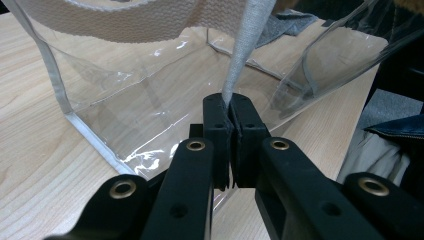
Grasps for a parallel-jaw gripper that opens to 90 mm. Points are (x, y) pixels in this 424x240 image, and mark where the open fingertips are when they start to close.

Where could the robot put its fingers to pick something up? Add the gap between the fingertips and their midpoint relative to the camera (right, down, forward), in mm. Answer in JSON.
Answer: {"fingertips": [[45, 111], [86, 97]], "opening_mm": 45, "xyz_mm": [-172, -19, 254]}

